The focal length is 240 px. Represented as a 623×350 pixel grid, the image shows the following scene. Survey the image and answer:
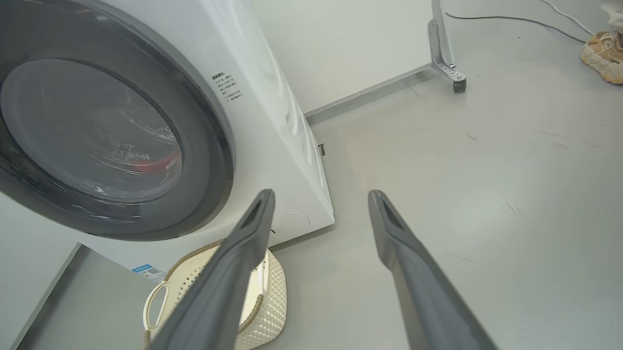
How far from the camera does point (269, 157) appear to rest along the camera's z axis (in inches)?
17.94

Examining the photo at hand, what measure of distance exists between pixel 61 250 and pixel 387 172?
135.4cm

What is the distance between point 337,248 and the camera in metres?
0.586

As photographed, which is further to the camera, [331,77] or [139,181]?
[331,77]

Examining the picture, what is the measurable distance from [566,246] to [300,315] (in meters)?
0.521

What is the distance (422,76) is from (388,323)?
95.7 centimetres

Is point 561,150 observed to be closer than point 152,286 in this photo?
Yes

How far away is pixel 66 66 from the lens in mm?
353

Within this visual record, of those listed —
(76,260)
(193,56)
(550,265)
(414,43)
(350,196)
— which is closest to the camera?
(193,56)

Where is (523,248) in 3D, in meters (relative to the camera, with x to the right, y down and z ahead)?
(0.406, 0.146, 0.439)

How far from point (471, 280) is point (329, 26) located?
2.695 ft

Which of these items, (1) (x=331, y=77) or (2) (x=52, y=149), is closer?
(2) (x=52, y=149)

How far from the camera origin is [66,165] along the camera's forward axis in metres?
0.450

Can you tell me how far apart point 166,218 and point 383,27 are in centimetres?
87.3

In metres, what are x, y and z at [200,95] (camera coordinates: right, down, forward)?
(-0.151, -0.106, 0.333)

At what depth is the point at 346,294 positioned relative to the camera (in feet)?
1.638

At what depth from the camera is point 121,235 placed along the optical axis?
1.588 feet

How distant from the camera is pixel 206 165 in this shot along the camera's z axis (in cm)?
40.6

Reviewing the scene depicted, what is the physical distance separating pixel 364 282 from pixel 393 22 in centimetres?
82.2

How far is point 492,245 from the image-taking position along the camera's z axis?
1.523 ft

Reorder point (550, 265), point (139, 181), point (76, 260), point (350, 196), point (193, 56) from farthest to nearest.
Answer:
point (76, 260)
point (350, 196)
point (139, 181)
point (550, 265)
point (193, 56)

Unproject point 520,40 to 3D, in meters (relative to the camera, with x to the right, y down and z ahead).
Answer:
(0.847, -0.529, 0.923)

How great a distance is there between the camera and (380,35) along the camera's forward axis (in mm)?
838
